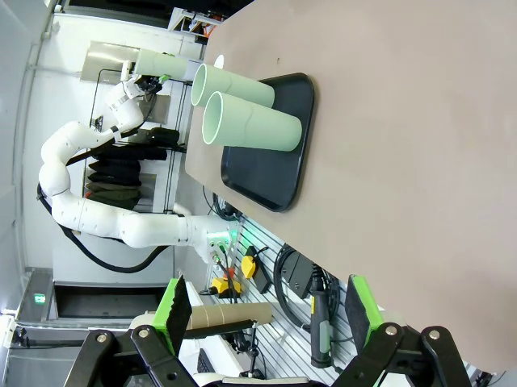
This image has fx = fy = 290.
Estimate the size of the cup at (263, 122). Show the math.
True span ~ 17.2 cm
Edge pixels: (203, 116), (301, 126)
Span in the image = sqrt((301 - 203)**2 + (126 - 116)**2) = 99 px
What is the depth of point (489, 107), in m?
0.229
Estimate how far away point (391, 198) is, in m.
0.346
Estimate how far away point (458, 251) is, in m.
0.262
